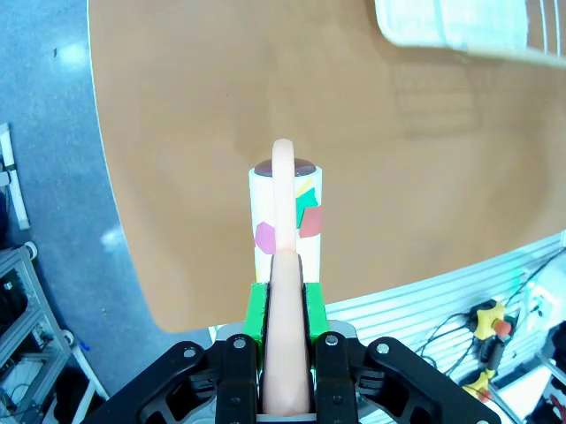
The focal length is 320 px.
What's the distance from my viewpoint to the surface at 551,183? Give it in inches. 20.6 in
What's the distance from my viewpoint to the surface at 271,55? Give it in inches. 15.8 in
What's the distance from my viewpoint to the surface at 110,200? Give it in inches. 46.6 in
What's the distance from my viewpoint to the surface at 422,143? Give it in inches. 18.2 in
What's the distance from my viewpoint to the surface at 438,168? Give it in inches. 18.8 in
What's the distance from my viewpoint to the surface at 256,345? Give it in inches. 4.1 in
